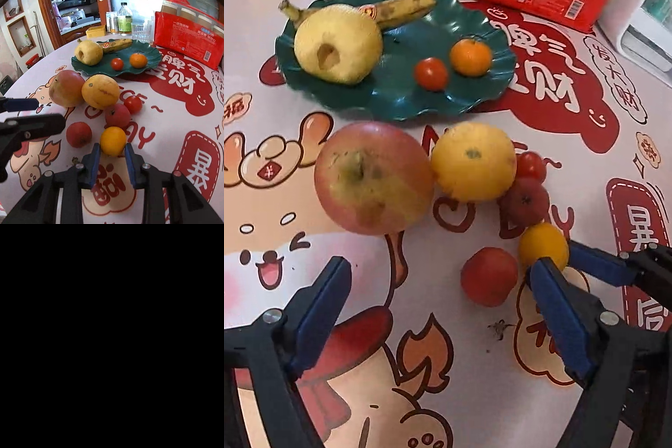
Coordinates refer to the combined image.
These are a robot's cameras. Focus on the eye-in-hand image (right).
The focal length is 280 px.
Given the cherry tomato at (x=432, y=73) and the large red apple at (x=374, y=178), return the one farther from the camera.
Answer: It's the cherry tomato.
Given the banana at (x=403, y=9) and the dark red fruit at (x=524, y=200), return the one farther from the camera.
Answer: It's the banana.
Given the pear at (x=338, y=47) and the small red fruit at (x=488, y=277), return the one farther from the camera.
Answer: It's the pear.
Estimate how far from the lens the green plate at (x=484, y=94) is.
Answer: Roughly 22 centimeters from the viewpoint.
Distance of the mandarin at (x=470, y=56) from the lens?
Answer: 23 centimeters or so.
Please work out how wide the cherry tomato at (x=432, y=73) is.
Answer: 3 centimeters, roughly.
